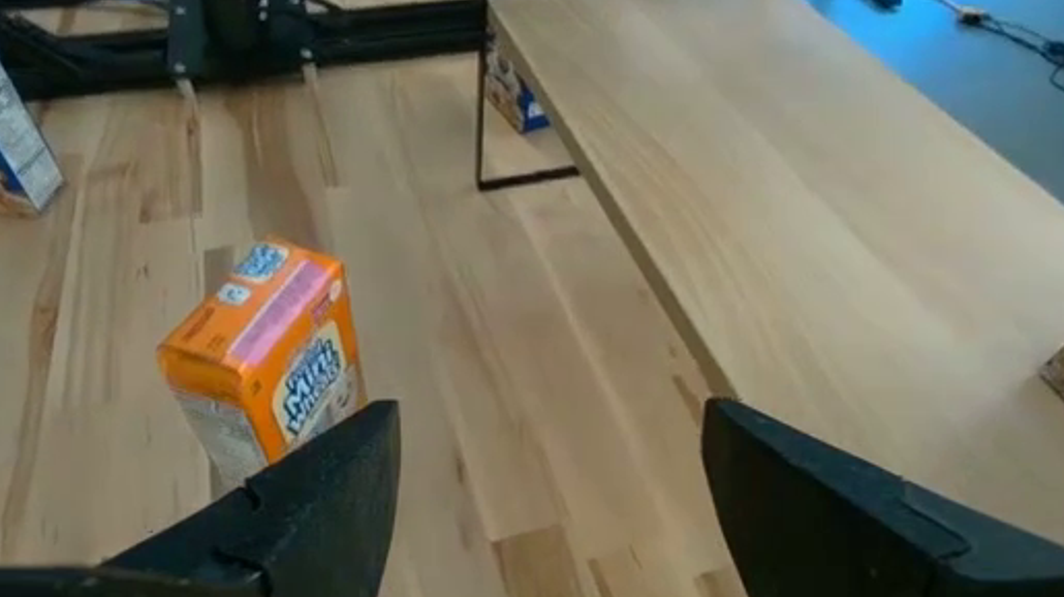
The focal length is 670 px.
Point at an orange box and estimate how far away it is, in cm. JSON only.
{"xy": [261, 352], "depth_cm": 25.6}
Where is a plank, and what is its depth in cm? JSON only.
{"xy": [835, 230], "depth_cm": 27.9}
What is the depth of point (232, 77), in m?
0.598
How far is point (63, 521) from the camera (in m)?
0.332
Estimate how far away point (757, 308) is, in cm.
24.9
